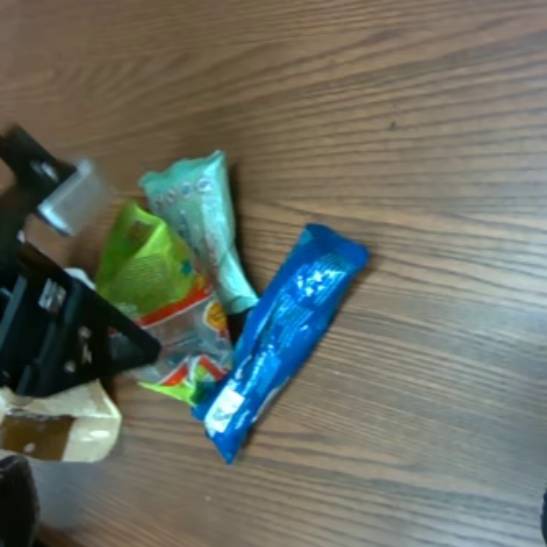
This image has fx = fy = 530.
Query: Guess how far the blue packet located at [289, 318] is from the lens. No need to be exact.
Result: 14 inches
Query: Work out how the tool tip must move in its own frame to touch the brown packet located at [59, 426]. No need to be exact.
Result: 8 inches left / 9 inches down / 12 inches forward
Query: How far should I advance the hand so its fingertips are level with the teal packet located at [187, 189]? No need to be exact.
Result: 13 inches
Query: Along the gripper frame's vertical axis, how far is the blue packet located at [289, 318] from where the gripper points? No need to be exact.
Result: 4 inches down
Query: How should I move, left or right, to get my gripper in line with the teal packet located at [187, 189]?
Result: left
